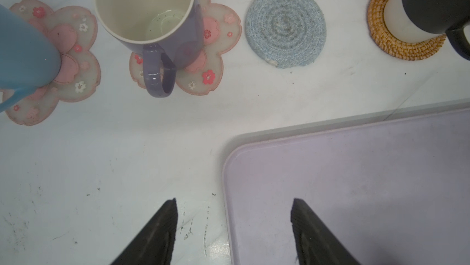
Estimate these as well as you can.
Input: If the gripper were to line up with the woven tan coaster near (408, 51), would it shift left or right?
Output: From what I can see, right.
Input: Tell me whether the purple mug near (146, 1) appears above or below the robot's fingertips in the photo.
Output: The purple mug near (146, 1) appears above the robot's fingertips in the photo.
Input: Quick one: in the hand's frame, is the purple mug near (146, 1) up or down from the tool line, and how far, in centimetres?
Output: In the gripper frame, the vertical correction needed to align with the purple mug near (146, 1) is 9.0 centimetres up.
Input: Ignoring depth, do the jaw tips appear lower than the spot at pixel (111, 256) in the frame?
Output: No.
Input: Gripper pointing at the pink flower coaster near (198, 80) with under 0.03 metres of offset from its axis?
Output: No
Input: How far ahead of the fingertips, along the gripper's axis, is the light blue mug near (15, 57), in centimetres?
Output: Roughly 12.0 centimetres.
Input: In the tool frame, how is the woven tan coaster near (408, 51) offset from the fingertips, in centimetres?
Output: Move 22.8 centimetres right, 3.6 centimetres up and 18.7 centimetres forward.
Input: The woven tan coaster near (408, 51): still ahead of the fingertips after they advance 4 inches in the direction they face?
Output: Yes
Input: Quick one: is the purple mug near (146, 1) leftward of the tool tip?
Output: Yes
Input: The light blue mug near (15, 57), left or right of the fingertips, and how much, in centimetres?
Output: Maybe 21.5 centimetres left.
